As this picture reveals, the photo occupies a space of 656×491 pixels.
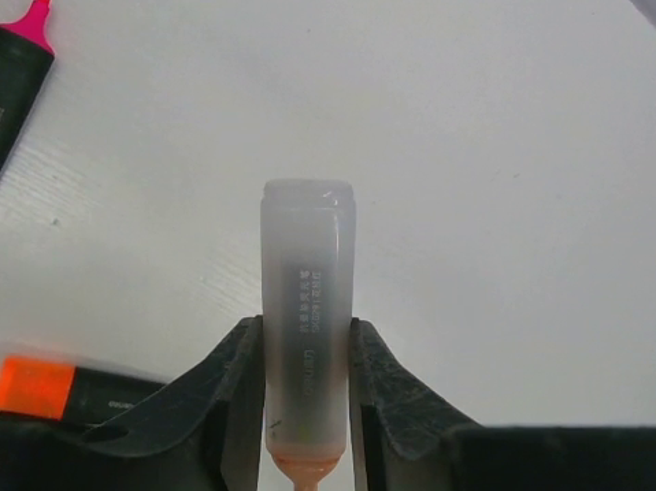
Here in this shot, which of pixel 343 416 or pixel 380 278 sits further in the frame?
pixel 380 278

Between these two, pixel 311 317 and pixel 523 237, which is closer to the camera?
pixel 311 317

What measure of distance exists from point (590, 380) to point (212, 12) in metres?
0.386

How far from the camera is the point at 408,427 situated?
74 mm

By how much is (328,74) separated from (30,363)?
0.760ft

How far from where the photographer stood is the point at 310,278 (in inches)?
5.37

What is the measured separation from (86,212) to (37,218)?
23 millimetres

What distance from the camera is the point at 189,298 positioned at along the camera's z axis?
30.0cm

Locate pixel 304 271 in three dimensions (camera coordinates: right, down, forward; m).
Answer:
(-0.006, 0.007, 0.136)

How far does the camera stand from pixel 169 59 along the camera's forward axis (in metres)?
0.297

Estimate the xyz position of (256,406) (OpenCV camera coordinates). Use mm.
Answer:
(-16, 37, 121)

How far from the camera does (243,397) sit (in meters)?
0.102

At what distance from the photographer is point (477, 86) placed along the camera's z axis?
0.382m

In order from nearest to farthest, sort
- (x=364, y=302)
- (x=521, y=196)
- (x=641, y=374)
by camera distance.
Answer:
1. (x=364, y=302)
2. (x=521, y=196)
3. (x=641, y=374)

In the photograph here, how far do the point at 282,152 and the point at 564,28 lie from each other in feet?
0.837

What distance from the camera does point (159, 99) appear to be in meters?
0.295

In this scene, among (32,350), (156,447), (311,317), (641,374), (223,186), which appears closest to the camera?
(156,447)

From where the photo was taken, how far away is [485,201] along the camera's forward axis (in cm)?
38.4

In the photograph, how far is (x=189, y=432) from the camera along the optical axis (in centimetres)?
7.2

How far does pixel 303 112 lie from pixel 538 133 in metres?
0.189

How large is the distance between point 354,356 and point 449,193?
0.899ft

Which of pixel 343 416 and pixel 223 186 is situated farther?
pixel 223 186

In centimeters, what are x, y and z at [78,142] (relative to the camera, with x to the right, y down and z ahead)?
(-12.8, -5.3, 27.8)
